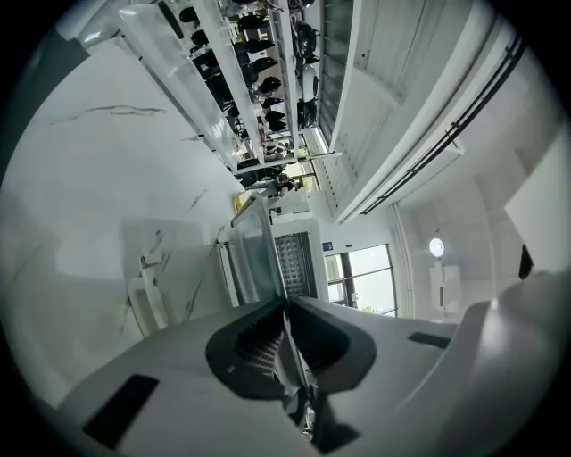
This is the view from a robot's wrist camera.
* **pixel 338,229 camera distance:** 4.55 metres
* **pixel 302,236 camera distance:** 0.34 metres
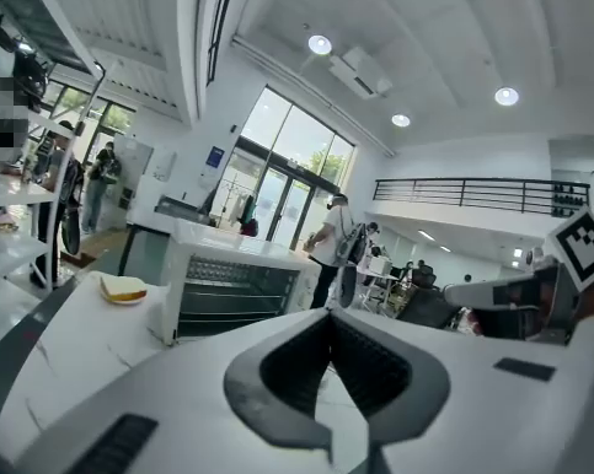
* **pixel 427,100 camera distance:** 3.50 metres
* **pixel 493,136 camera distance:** 2.95 metres
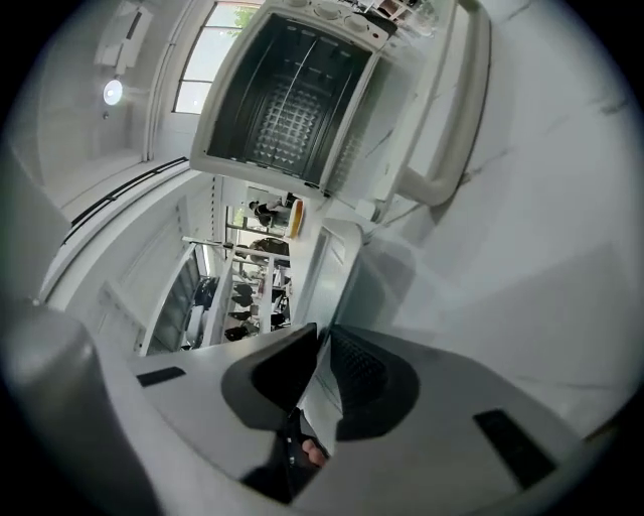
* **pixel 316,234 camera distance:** 0.35 metres
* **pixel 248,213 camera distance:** 4.38 metres
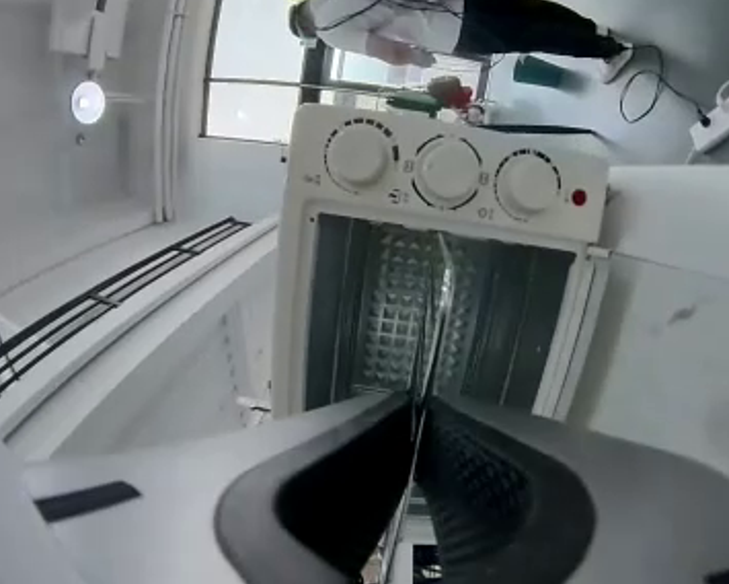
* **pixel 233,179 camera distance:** 4.60 metres
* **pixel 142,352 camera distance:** 1.91 metres
